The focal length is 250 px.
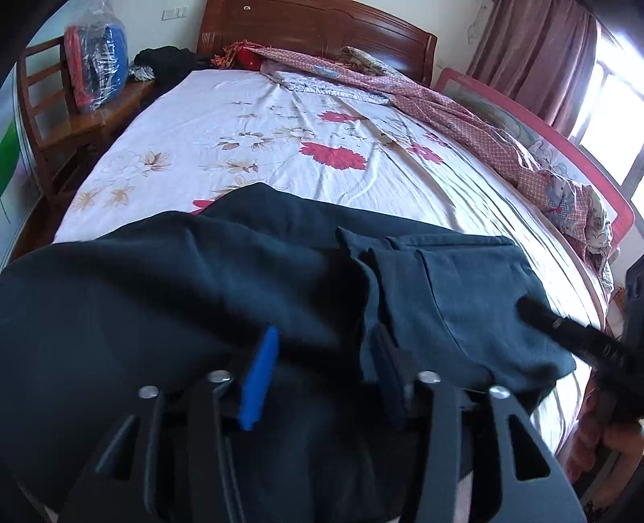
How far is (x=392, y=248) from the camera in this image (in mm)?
195

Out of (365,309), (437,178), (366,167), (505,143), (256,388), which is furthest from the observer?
(505,143)

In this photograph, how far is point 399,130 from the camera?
22.35 inches

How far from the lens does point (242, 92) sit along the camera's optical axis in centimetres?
52.3

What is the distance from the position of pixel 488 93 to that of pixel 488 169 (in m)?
1.168

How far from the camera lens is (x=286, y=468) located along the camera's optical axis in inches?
3.55

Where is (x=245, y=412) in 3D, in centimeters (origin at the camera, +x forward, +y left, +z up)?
(6.3, 2.3, -4.2)

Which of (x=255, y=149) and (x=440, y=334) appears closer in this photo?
(x=440, y=334)

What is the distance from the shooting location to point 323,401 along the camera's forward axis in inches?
4.64

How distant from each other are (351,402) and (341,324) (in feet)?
0.148

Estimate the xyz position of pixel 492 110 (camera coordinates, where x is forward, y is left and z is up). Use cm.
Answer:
(110.1, -113.7, 107.0)

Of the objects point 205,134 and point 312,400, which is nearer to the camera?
point 312,400

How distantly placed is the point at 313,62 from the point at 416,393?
1235mm

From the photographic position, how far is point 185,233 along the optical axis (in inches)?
5.30

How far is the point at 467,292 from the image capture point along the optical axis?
7.35 inches

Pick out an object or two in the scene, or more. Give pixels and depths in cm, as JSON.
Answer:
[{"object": "bed", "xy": [249, 133], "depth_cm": 33.1}, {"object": "rumpled pink blanket", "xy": [502, 149], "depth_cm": 60.1}]

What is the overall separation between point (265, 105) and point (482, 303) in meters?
0.550

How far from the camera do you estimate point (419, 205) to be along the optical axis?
30.5 centimetres
